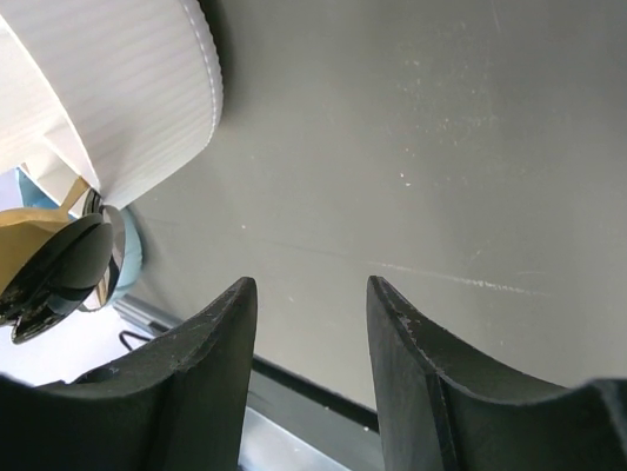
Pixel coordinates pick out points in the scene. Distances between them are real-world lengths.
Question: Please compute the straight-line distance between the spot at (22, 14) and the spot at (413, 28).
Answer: around 14.1 centimetres

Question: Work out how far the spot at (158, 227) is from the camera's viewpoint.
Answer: around 48.2 centimetres

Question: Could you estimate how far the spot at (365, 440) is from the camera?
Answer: around 46.5 centimetres

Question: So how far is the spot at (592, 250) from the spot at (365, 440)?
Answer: around 35.7 centimetres

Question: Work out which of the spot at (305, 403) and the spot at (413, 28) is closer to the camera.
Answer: the spot at (413, 28)

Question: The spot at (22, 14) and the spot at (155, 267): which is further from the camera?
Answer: the spot at (155, 267)

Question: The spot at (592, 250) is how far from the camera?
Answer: around 17.5 centimetres

